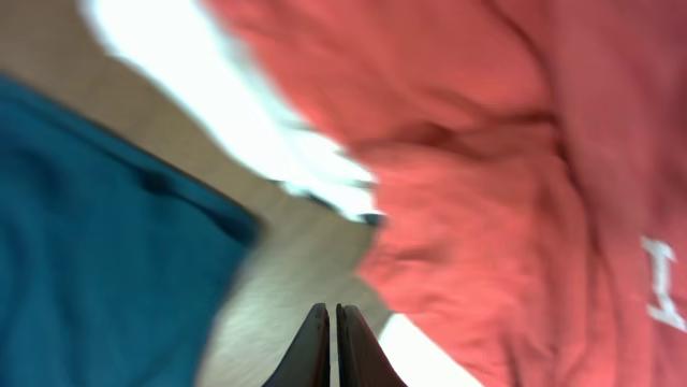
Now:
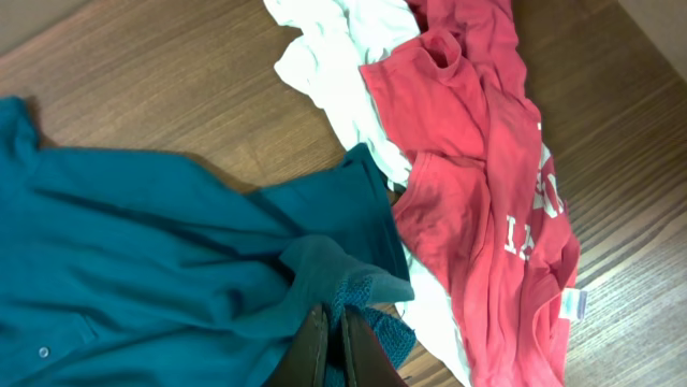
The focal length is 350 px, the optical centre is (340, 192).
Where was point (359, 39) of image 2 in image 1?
out of view
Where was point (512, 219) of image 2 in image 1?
[661, 248]
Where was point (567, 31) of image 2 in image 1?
out of view
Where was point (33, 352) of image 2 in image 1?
out of view
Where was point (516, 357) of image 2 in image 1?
out of view
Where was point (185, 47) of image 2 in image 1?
out of view
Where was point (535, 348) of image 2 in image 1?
out of view
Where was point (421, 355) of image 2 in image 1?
out of view
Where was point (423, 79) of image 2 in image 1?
out of view
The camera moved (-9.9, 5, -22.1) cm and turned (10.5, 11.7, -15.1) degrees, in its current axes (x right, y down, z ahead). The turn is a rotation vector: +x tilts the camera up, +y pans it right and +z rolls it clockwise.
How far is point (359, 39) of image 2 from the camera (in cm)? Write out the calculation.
Match in image 1: out of view, so can't triangulate
Estimated depth: about 40.0 cm
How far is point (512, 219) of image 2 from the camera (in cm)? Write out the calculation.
Match in image 1: (661, 248)
Lens distortion: small
Without the rotation = (661, 248) rotated by (-10.5, -11.7, 15.1) degrees = (534, 371)
Shift in y = 371 - 219 = 152 px
Pixels from centre = 371 - 192 = 179 px
Depth = (focal length * move down - pixels from centre * move ahead) / shift = (350 * 5 - 179 * (-22.1)) / 152 = (1750 - (-3955.9)) / 152 = 5705.9 / 152 = 37.5 cm
